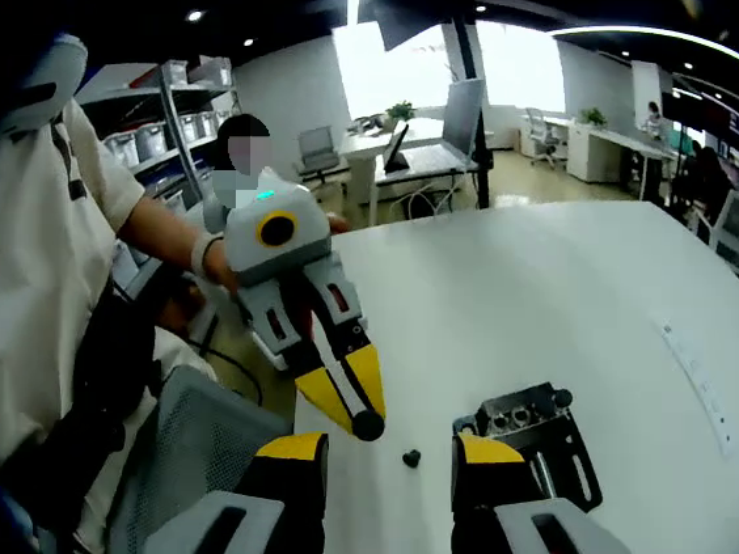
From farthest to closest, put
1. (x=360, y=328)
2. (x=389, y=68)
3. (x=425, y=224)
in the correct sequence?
1. (x=389, y=68)
2. (x=425, y=224)
3. (x=360, y=328)

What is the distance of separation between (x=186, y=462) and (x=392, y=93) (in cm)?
422.9

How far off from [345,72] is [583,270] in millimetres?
4042

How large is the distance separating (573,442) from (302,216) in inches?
13.16

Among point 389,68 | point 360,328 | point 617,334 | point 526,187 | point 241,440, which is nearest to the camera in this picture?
point 360,328

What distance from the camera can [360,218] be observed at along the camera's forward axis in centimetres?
256.5

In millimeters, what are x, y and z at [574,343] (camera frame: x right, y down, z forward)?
(285, 86, 301)

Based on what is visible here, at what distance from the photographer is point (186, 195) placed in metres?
1.57

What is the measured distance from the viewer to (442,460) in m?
0.23

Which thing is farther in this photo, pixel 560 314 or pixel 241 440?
pixel 560 314

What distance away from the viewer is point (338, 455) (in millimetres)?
258

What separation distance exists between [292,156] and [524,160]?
3.46 meters

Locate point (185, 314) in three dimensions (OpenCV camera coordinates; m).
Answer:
(-1.225, 0.218, 1.541)

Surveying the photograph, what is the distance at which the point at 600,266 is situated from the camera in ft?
1.35

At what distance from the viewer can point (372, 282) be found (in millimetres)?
500

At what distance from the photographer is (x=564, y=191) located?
7.757ft

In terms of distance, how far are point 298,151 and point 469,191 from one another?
2.67 meters

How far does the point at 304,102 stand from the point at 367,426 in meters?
4.28

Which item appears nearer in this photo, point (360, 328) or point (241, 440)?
point (360, 328)

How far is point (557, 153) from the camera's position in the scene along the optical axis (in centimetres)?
298.8

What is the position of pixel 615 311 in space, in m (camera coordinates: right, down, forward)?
(0.401, 0.043, 0.321)

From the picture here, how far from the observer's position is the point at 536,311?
1.200ft
